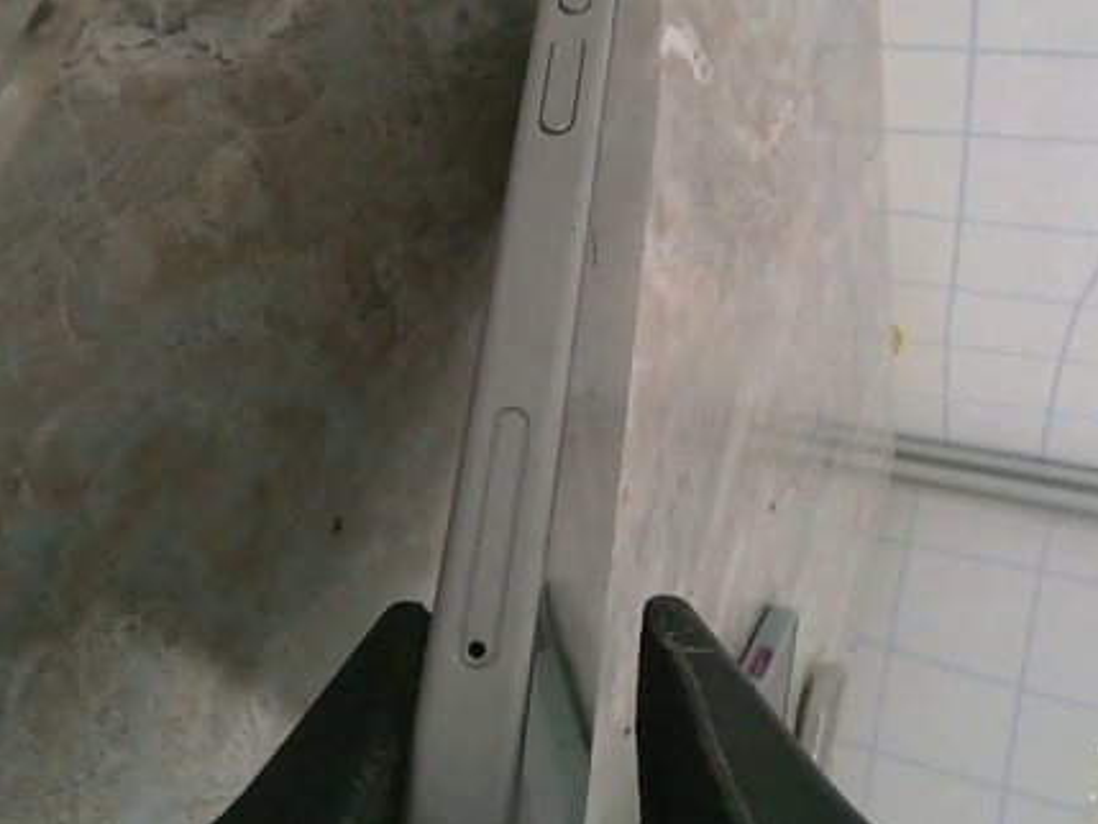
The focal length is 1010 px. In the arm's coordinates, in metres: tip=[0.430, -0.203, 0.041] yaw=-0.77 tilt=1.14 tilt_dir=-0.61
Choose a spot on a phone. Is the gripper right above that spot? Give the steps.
Phone: pixel (569, 203)
Going straight down, the gripper lands at: (258, 571)
Gap right in the image ≈ 0.011 m
Gap up in the image ≈ 0.042 m
Image right, in the arm's axes = (cos(yaw), sin(yaw)) = (cos(-0.77), sin(-0.77)) = (0.718, -0.696)
Image up, in the arm's axes = (-sin(yaw), cos(yaw)) = (0.696, 0.718)
Move = gap right * image right + gap up * image up = 0.011 * (0.718, -0.696) + 0.042 * (0.696, 0.718) = (0.037, 0.023) m
New position = tip + move = (0.430, -0.203) + (0.037, 0.023) = (0.467, -0.180) m
Length of the move = sqrt(0.037^2 + 0.023^2) = 0.044 m
Lined up (within 0.02 m)? 0.044 >= 0.02, so no
